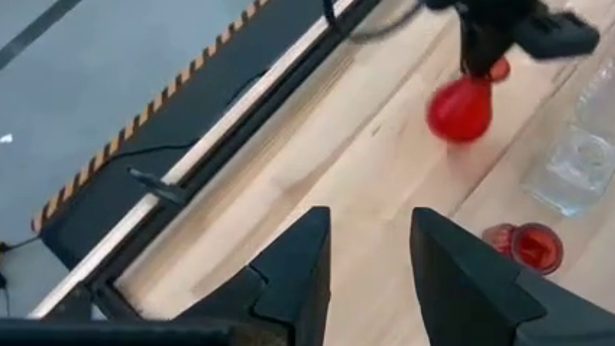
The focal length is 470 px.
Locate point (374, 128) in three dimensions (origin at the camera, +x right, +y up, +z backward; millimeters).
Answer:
(77, 52, -535)

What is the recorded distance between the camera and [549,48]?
0.321 metres

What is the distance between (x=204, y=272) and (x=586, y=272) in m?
0.375

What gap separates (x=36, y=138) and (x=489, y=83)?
5.237 feet

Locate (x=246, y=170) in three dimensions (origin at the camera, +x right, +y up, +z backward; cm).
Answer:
(-6.8, 0.4, -54.0)

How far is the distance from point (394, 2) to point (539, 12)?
0.273 metres

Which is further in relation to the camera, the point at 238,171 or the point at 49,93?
the point at 49,93

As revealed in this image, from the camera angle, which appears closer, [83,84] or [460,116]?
[460,116]

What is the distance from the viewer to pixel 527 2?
34.1 centimetres

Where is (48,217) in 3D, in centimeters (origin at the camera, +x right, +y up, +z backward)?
(-79.5, -13.6, -149.3)

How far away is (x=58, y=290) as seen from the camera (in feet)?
1.672

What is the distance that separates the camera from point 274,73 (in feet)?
1.859

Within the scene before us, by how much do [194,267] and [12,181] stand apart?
135.4cm

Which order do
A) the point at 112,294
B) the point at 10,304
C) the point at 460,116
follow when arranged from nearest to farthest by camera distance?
the point at 460,116 < the point at 112,294 < the point at 10,304

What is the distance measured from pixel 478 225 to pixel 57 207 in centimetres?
141.5

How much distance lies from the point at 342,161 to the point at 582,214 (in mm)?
248

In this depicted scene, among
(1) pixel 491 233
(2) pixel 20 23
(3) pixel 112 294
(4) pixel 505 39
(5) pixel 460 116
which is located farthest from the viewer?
(2) pixel 20 23

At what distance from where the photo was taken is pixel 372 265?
488mm

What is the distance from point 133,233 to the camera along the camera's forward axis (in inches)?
20.64

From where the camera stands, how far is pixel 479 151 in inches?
20.06

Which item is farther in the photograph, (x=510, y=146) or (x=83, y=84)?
(x=83, y=84)

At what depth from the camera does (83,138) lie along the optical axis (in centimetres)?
158.8

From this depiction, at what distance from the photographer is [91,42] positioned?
171.4cm
